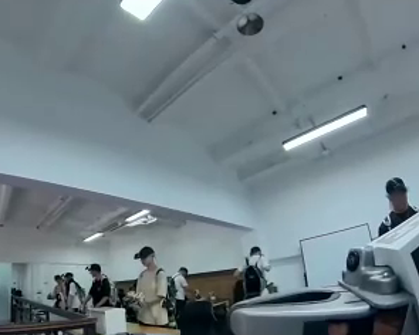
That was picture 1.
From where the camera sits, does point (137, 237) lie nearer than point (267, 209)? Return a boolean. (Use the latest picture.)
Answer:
False
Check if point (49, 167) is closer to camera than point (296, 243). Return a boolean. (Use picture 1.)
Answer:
True
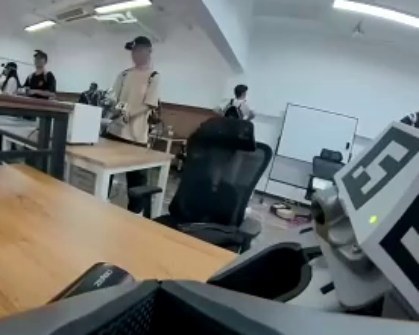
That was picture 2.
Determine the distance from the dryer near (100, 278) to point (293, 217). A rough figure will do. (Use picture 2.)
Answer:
3.6 m
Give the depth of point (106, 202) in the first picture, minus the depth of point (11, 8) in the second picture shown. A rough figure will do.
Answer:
-1.4 m
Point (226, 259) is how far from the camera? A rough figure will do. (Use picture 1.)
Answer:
4.6 m
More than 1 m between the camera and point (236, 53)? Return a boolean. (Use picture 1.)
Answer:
True
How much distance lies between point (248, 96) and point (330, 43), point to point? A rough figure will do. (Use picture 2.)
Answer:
1.7 m
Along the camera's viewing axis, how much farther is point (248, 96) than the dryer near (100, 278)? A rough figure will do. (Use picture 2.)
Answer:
3.9 m
